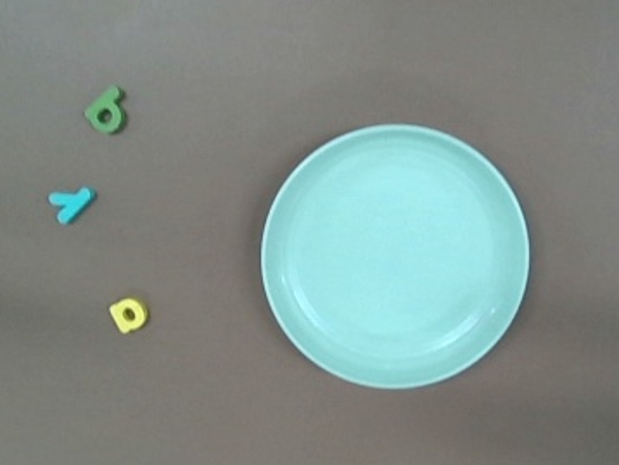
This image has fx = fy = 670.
**How much distance separates the camera from the spot at pixel (16,85) (cm)?**
53.2

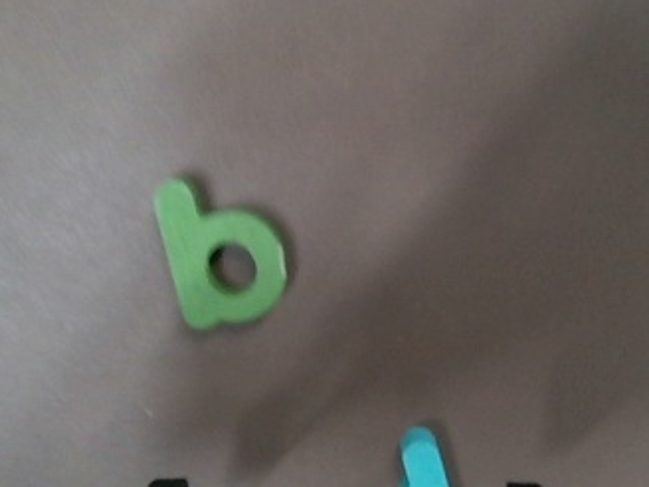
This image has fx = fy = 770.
**How much distance separates the camera from the spot at pixel (161,22) (cm)?**
16.8

